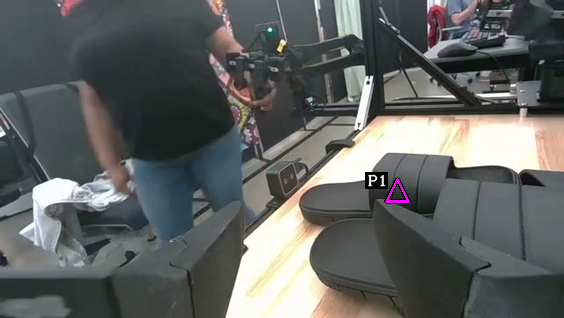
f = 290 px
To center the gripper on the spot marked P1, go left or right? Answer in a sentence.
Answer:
To grasp the spot marked P1, the jaws have to slide right.
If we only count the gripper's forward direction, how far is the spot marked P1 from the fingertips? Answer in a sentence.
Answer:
The remaining forward travel before the fingers are even with the spot marked P1 is 172 mm.
